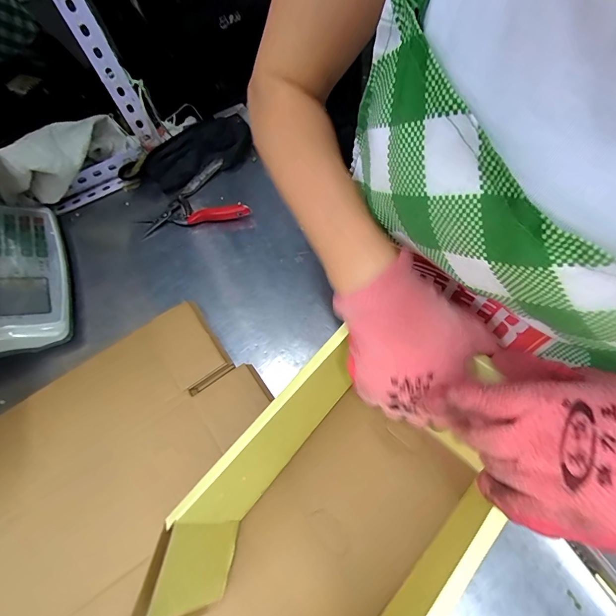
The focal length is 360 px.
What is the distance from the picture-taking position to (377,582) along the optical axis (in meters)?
0.28

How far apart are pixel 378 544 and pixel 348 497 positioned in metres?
0.04

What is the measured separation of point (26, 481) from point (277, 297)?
32.6 centimetres

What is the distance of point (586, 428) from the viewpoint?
0.529 ft

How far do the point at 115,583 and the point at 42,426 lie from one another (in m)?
0.18

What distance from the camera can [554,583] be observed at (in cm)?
29.9

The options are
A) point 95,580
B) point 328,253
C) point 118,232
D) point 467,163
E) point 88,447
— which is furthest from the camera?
point 118,232

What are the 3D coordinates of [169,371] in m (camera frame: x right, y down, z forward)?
(-0.153, 0.070, 0.397)

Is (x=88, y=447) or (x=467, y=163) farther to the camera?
(x=88, y=447)

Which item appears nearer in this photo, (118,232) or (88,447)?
(88,447)

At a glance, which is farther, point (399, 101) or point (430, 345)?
point (430, 345)

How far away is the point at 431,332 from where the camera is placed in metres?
0.21

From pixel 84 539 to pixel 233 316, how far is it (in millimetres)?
262

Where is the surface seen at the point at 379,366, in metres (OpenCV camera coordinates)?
(0.045, 0.037, 0.224)

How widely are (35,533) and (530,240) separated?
0.47 meters

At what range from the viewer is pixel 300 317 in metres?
0.44

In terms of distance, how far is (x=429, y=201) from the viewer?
6.73 inches

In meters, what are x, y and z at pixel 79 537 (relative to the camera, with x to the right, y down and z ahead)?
(-0.215, 0.216, 0.338)

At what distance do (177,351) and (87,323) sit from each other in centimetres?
15.4

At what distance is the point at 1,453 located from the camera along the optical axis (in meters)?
0.38

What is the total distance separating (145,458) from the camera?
1.203 feet

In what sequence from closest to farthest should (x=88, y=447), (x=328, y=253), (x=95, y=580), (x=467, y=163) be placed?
1. (x=467, y=163)
2. (x=328, y=253)
3. (x=95, y=580)
4. (x=88, y=447)

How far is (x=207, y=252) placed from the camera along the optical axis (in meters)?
0.51
